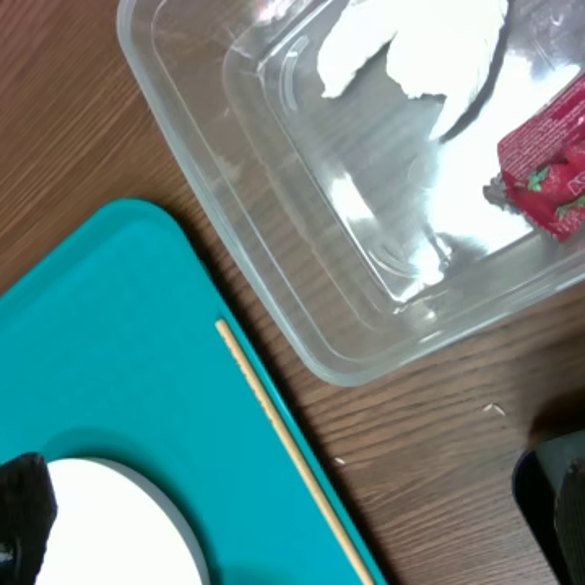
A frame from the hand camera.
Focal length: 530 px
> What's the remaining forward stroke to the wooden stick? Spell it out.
Twenty-two centimetres.
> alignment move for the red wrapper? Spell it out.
Right by eleven centimetres, up by three centimetres.
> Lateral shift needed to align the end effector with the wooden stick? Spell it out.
Left by five centimetres.
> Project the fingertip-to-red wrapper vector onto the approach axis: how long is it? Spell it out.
Fifteen centimetres.
